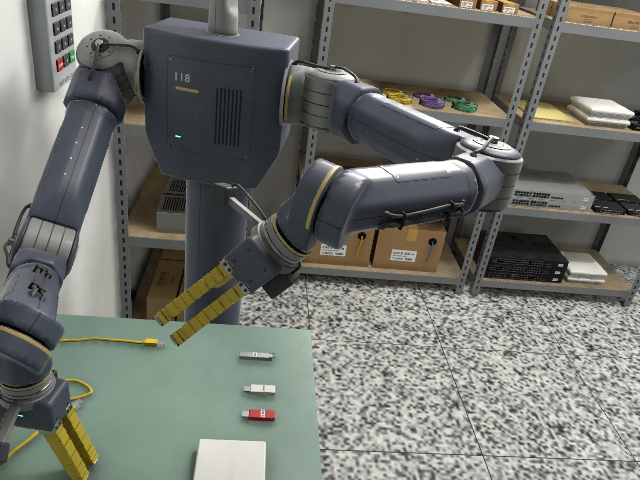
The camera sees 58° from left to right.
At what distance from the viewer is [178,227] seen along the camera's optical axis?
211.9 cm

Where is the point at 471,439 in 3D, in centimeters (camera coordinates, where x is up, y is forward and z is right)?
(-74.3, 212.9, 56.4)

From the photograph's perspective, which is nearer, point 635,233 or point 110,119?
point 110,119

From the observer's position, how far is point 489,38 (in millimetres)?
2802

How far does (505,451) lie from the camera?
6.889 feet

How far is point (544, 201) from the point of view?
278.1 cm

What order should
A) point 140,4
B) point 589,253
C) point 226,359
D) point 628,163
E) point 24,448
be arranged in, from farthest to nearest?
point 589,253, point 628,163, point 140,4, point 226,359, point 24,448

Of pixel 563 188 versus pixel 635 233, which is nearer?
pixel 563 188

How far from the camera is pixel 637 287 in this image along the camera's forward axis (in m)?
3.05

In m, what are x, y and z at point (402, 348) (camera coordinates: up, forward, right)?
(-0.483, 2.546, 0.367)

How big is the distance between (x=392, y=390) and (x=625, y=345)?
1293mm

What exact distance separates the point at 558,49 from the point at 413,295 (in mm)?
1429

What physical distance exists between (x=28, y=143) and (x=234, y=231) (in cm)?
48.3

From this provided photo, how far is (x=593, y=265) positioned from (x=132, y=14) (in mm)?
2556

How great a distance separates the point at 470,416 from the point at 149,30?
1809 millimetres

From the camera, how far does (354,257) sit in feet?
9.48

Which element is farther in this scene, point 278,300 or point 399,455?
point 278,300

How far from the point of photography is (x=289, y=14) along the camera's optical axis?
2.70m

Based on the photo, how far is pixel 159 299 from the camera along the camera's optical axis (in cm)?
226.9

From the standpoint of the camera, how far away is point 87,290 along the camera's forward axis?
177.0 cm

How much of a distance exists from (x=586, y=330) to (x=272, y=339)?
222.9 centimetres

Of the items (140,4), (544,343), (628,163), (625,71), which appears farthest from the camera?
(628,163)

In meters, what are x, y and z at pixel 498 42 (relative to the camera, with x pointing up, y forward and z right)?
(0.959, 2.778, 0.867)
